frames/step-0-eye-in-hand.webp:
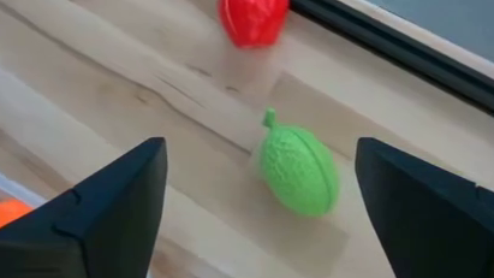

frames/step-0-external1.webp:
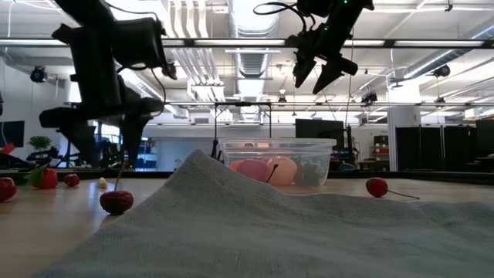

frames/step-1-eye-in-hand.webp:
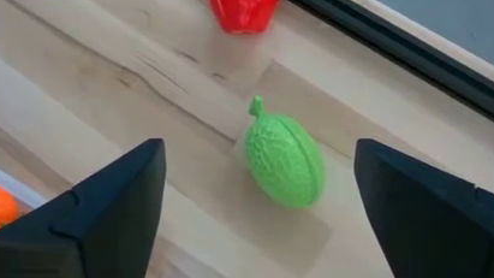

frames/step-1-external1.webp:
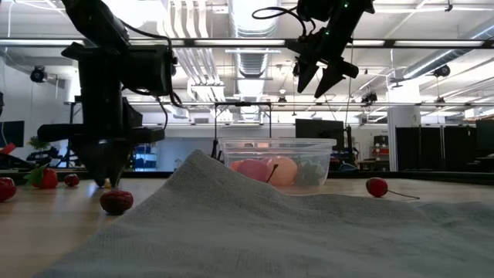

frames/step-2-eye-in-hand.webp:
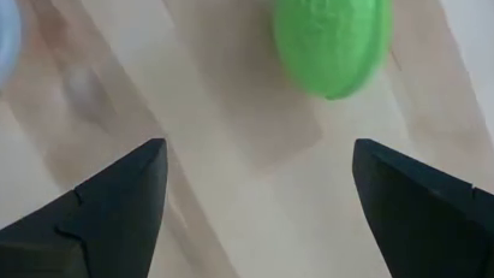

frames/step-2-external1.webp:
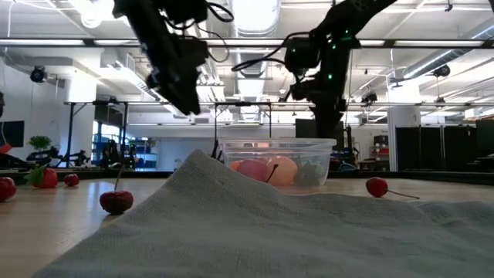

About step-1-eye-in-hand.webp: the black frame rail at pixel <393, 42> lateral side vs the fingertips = right
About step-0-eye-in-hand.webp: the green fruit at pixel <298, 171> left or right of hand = right
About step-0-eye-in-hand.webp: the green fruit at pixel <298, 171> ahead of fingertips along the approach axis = 6 in
